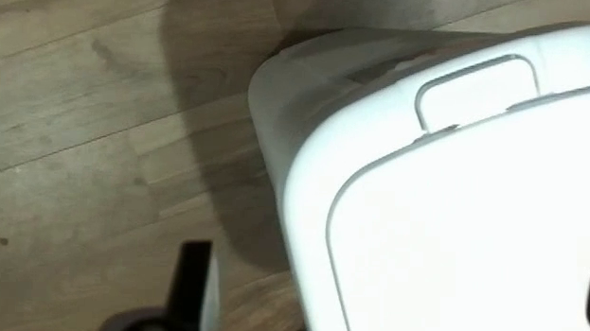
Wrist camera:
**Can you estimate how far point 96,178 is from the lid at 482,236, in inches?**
27.1 in

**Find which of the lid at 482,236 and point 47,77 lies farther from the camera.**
point 47,77

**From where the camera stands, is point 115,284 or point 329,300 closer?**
point 329,300

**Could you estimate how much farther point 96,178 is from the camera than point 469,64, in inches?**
21.6 in

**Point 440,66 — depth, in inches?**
19.3 in

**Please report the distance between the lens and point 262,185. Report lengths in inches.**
42.8 in

